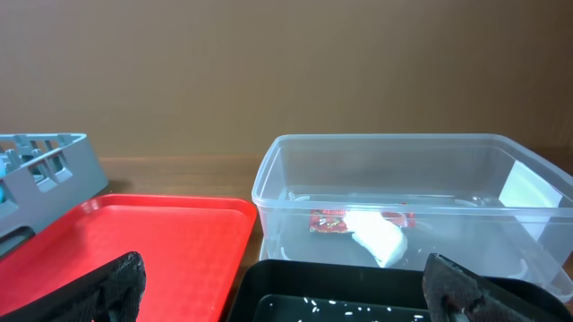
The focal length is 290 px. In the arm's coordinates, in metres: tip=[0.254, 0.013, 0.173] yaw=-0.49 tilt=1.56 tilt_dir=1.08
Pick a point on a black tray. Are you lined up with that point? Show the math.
Black tray: pixel (283, 283)
Going straight down, the gripper lands: below the image
Offset right in the image: about -0.011 m
Offset up in the image: about 0.146 m
Image right, in the arm's axes = (cos(yaw), sin(yaw)) = (cos(-0.49), sin(-0.49)) = (0.882, -0.471)
Image up, in the arm's axes = (-sin(yaw), cos(yaw)) = (0.471, 0.882)
Move = offset right * image right + offset up * image up = -0.011 * (0.882, -0.471) + 0.146 * (0.471, 0.882) = (0.059, 0.134) m
New position = tip + move = (0.254, 0.013) + (0.059, 0.134) = (0.313, 0.147) m
Distance to move = sqrt(0.059^2 + 0.134^2) = 0.146 m
Lined up (within 0.02 m)? 0.146 >= 0.02, so no
